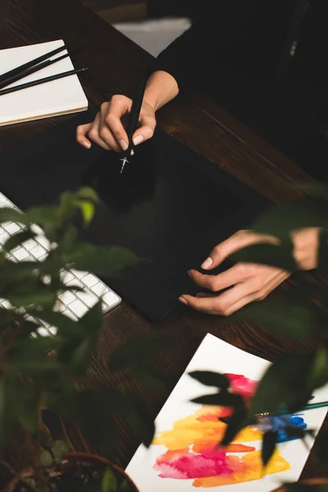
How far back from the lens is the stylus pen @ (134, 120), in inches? ~42.9 in
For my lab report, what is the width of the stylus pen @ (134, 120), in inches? ~0.5 in
